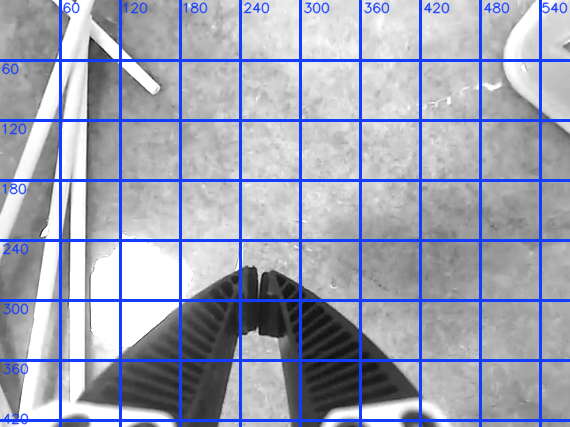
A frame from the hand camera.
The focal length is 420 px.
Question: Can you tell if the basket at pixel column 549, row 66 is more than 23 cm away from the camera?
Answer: No.

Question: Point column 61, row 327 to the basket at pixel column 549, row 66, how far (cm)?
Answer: 21.9

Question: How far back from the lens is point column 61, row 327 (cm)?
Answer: 18.1

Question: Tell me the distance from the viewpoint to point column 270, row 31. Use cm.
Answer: 17.1

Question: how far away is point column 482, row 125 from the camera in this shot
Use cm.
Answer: 17.1

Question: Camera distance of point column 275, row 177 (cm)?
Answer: 17.4

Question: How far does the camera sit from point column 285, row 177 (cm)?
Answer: 17.4

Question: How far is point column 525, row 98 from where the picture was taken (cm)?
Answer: 16.9

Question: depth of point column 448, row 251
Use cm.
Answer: 17.4

